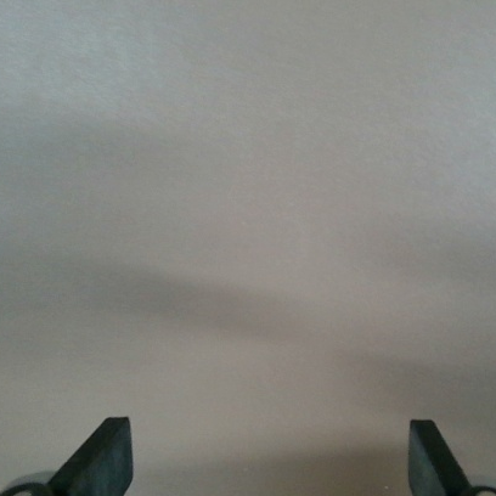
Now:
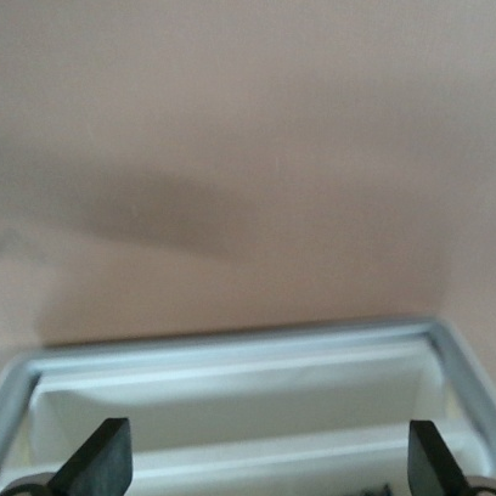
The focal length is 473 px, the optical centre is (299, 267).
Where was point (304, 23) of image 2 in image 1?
[405, 399]
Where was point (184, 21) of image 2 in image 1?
[319, 402]
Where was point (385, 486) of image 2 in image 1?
out of view
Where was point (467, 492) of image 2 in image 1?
on the gripper
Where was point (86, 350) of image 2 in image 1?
out of view
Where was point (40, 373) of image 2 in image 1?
out of view
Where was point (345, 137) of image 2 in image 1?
hidden
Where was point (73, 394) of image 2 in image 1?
out of view
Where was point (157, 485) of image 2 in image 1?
out of view
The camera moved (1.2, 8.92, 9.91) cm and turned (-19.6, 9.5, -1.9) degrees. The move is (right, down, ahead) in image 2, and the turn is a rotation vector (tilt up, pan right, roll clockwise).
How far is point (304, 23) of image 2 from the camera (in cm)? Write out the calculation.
Match in image 1: (405, 399)
Lens distortion: small
With the camera's turn undone = (405, 399) rotated by (19.6, -9.5, 1.9) degrees = (320, 234)
Disparity in y = 234 − 23 = 211 px
Pixels from centre = 234 − 267 = -33 px
Depth = (focal length × move down − pixels from centre × move ahead) / disparity = (473 × 8.92 − (-33) × 9.91) / 211 = (4219.16 − (-327.03)) / 211 = 4546.19 / 211 = 21.5 cm
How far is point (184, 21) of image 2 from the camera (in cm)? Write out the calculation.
Match in image 1: (319, 402)
Lens distortion: small
With the camera's turn undone = (319, 402) rotated by (19.6, -9.5, 1.9) degrees = (239, 236)
Disparity in y = 236 − 21 = 215 px
Pixels from centre = 236 − 267 = -31 px
Depth = (focal length × move down − pixels from centre × move ahead) / disparity = (473 × 8.92 − (-31) × 9.91) / 215 = (4219.16 − (-307.21)) / 215 = 4526.37 / 215 = 21.1 cm
